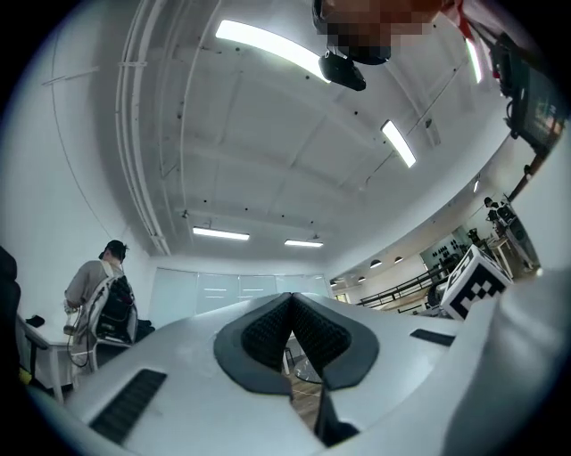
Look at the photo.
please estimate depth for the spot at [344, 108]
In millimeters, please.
1819 millimeters or so.

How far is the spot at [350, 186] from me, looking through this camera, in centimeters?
I'd say 348.1 centimeters.

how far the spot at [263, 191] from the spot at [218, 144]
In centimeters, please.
Just about 144.1 centimeters.

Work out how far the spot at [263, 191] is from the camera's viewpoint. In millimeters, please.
Close to 3166 millimeters.

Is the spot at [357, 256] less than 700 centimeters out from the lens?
Yes.

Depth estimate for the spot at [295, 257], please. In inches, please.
Looks like 191.5 inches.

